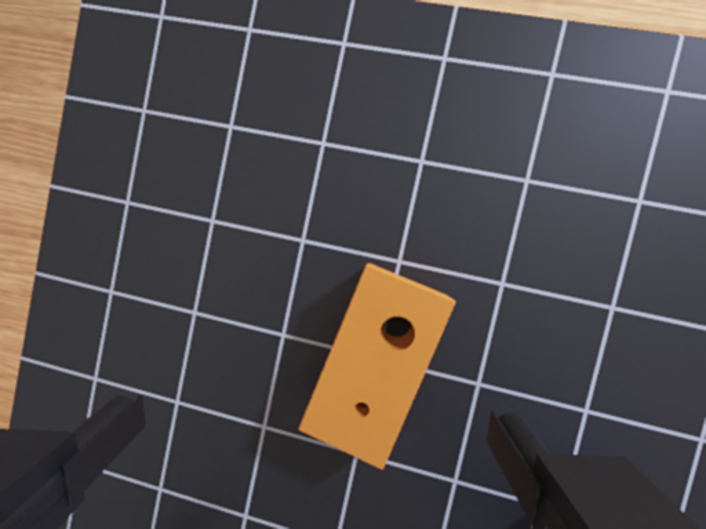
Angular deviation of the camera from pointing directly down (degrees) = 7 deg
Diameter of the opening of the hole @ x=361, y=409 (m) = 0.008 m
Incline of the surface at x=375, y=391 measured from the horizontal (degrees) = 0 deg
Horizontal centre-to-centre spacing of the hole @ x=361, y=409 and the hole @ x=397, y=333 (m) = 0.042 m
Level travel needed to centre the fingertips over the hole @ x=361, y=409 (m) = 0.030 m
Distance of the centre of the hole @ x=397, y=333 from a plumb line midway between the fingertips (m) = 0.026 m
